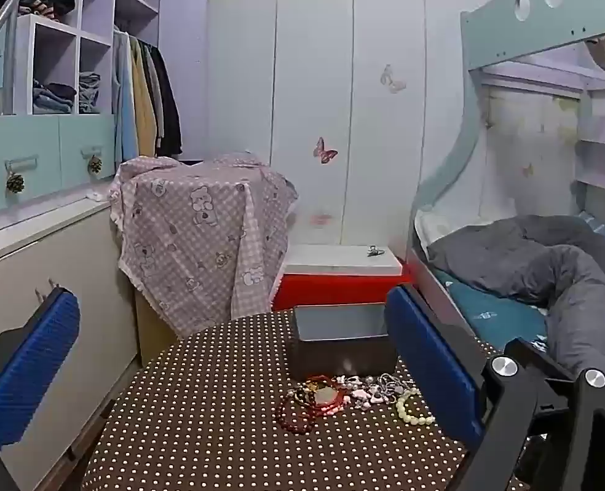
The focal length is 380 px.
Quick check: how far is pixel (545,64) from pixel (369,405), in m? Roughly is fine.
I'd say 1.71 meters.
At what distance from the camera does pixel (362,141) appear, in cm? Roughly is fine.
It's about 186 centimeters away.
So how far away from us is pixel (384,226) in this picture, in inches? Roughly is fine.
Close to 79 inches.
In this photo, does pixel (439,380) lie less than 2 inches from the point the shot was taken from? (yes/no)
No.
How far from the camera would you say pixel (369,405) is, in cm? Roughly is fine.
Maybe 44 centimeters.
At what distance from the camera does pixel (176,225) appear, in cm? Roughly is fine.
Estimated at 122 centimeters.
